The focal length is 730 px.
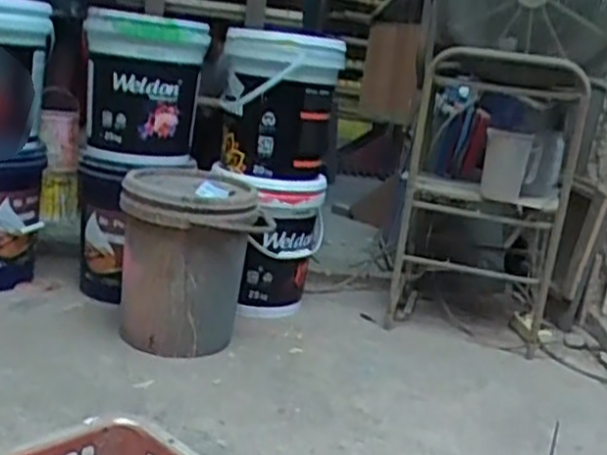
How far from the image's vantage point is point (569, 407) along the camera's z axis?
1.68m

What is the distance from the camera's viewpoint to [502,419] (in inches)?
62.07

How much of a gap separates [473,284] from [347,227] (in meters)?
0.76

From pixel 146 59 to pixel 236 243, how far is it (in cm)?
48.8

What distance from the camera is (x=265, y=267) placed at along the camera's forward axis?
1808mm

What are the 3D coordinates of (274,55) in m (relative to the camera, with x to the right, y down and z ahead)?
(-0.069, -0.403, 1.717)

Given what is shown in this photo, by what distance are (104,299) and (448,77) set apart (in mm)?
1167

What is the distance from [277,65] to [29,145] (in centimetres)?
61.9

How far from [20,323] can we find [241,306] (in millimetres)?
511

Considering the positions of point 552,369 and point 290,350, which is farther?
point 552,369

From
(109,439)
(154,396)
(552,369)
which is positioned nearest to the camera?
(109,439)

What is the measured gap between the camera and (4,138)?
1.67 meters

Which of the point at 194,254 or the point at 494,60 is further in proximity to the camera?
the point at 494,60

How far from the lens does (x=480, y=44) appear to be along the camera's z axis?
1.80m

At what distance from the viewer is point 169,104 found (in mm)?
1659

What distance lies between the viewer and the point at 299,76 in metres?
1.74

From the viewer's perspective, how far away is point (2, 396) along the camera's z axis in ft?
4.43

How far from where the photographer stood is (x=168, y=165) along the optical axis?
5.531 ft

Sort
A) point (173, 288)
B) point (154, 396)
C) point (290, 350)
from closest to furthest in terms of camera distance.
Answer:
point (154, 396), point (173, 288), point (290, 350)

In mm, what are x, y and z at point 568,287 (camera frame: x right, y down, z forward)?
(756, 172, 2122)

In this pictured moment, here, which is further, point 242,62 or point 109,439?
point 242,62

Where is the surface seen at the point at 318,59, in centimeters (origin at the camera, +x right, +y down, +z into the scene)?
(3.4, -39.4, 171.9)

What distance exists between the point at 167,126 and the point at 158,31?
8.73 inches
